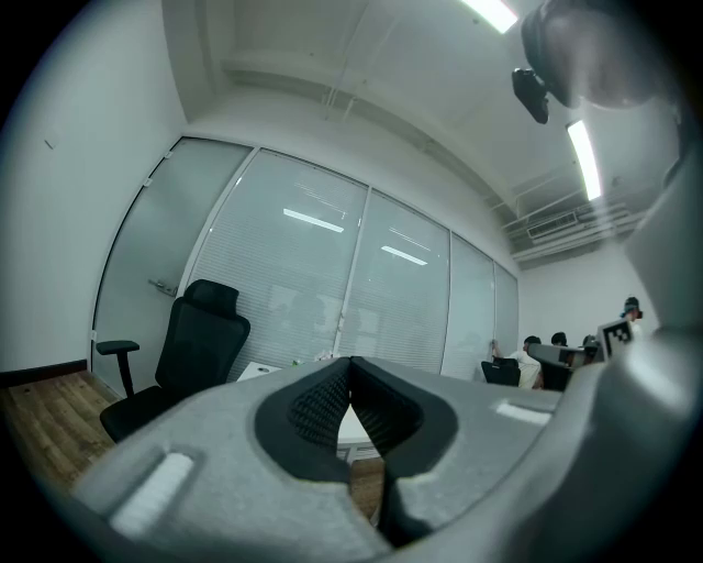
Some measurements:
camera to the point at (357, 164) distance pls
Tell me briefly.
The point at (357, 164) has a depth from the camera of 1471 mm.
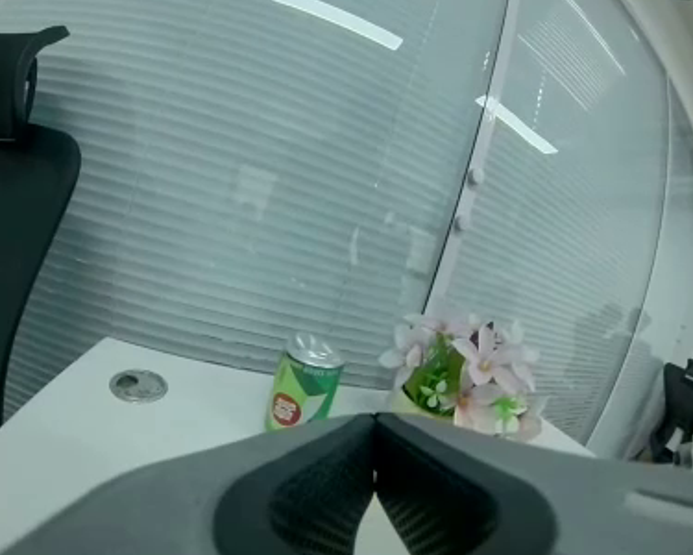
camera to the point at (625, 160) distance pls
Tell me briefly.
The point at (625, 160) has a depth from the camera of 632 mm.
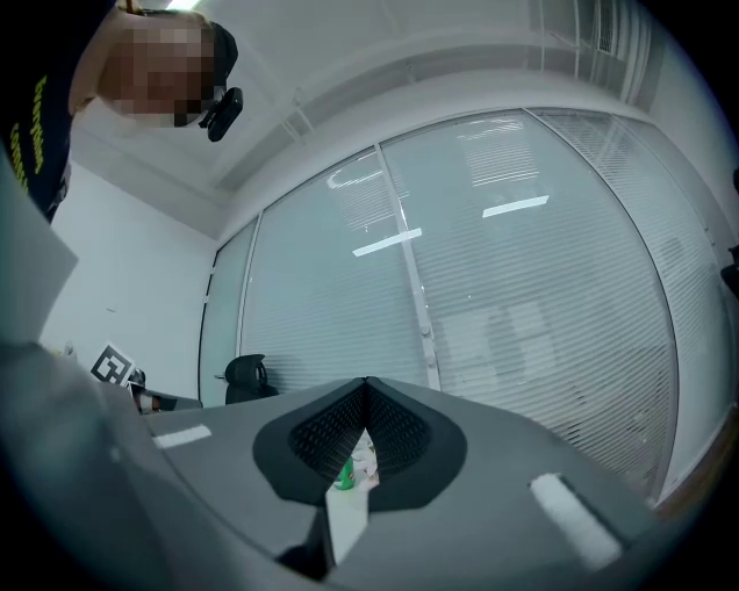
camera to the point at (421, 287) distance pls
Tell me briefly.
The point at (421, 287) has a depth from the camera of 594 mm.
